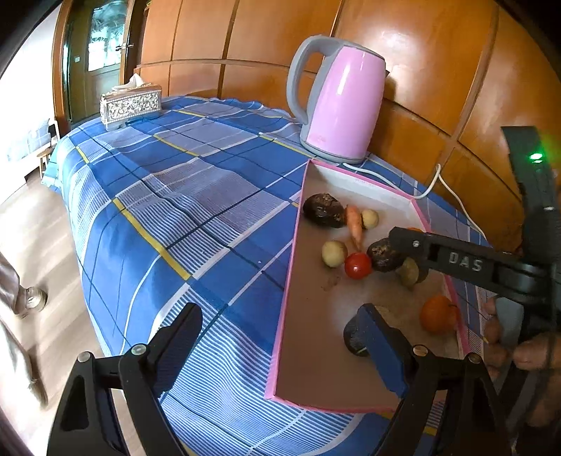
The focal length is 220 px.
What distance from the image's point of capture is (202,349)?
14.0 cm

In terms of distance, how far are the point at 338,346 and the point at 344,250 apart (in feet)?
0.281

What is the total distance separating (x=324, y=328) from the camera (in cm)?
16.0

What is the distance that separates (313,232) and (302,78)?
0.527 metres

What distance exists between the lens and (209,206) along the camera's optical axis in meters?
0.229

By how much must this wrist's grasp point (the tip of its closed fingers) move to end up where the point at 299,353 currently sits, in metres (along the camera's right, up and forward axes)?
(0.015, -0.045, 0.013)

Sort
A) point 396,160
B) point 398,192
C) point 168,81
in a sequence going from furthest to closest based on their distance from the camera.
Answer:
point 168,81
point 396,160
point 398,192

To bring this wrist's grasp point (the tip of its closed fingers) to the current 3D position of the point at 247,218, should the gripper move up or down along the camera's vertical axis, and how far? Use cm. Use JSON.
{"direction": "up", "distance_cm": 6.2}

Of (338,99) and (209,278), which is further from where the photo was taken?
(338,99)

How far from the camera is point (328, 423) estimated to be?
0.115m

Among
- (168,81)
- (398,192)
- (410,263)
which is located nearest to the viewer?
(410,263)

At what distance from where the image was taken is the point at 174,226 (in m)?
0.198

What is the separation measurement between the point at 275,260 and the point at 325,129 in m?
0.292

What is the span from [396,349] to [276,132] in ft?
1.580

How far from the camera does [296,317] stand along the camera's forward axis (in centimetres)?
16.3

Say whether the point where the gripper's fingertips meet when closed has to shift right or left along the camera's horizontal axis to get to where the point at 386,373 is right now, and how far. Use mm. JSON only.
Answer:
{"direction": "right", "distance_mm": 44}

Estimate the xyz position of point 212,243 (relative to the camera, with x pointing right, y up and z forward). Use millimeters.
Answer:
(-62, 1, 197)

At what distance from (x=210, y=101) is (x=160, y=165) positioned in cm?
49.5

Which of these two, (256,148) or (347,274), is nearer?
(347,274)

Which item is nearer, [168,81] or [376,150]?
[376,150]

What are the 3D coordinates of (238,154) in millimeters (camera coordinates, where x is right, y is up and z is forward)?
(-67, 152, 340)

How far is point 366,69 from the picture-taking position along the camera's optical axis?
262mm

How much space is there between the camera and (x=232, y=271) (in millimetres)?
179

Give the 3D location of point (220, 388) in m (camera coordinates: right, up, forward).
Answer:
(-0.043, -0.106, 0.129)

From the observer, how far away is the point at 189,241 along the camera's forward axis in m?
0.193

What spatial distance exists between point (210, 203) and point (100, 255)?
0.484 feet

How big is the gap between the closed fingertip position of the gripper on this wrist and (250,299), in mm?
41
